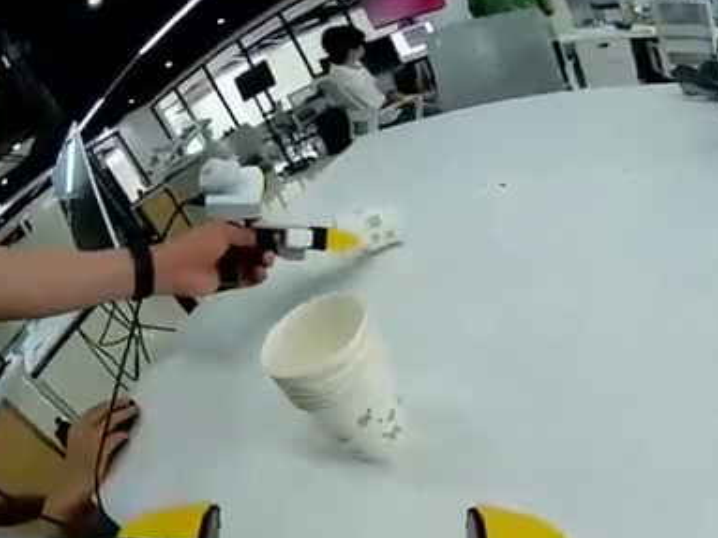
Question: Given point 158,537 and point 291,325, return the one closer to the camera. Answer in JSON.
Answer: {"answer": "point 158,537"}

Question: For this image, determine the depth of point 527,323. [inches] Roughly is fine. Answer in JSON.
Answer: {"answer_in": 13}

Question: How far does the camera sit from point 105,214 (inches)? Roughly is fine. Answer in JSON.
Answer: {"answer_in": 21}

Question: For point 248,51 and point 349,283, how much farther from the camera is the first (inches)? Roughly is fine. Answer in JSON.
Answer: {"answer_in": 173}

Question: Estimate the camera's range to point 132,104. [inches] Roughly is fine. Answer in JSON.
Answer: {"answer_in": 211}

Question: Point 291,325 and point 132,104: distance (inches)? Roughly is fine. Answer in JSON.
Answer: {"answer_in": 271}

